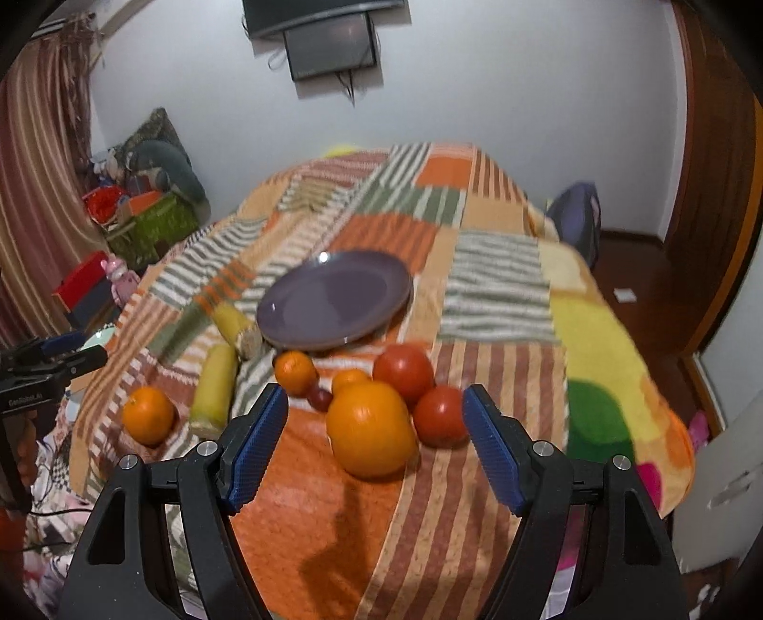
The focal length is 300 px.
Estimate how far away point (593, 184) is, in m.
1.018
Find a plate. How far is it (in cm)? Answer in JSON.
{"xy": [329, 302], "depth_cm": 35.4}
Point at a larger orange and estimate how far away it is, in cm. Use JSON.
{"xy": [369, 429], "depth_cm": 16.6}
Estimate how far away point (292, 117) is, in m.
1.172
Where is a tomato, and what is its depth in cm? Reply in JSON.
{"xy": [438, 420], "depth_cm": 19.5}
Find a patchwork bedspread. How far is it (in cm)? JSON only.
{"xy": [507, 311], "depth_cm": 30.3}
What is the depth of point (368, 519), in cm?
16.1
